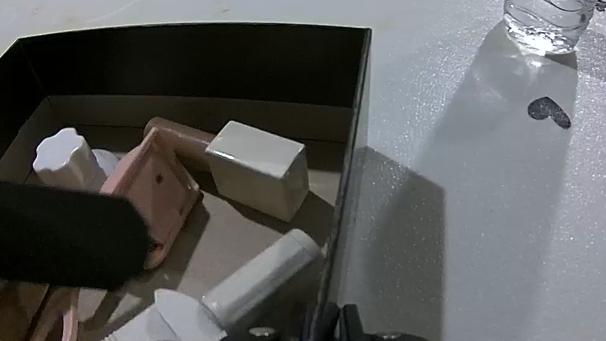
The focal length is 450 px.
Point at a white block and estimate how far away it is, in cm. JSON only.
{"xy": [259, 168], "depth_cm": 17.6}
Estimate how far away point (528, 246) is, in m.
0.187
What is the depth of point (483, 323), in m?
0.167
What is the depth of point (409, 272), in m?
0.182
